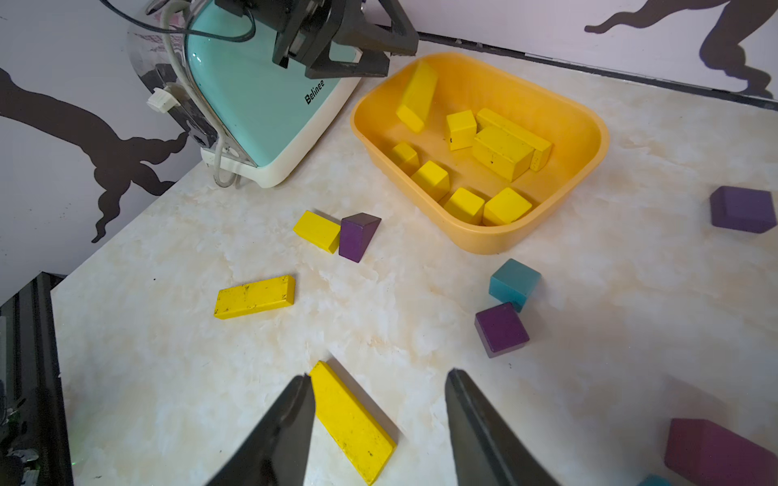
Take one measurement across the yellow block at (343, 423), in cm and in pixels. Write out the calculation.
Real span ≈ 3.4 cm
Edge pixels: (330, 434), (364, 407)
Span in the image = √((364 - 330)² + (434 - 407)²) = 43 px
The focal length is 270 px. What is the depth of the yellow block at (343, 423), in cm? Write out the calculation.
Distance = focal length × real span / span in the image = 270 × 3.4 / 43 = 21.3 cm
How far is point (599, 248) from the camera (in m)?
0.250
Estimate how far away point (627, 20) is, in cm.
33.5
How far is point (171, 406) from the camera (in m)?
0.279
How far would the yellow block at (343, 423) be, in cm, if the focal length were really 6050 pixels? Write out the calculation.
Distance = focal length × real span / span in the image = 6050 × 3.4 / 43 = 478.4 cm
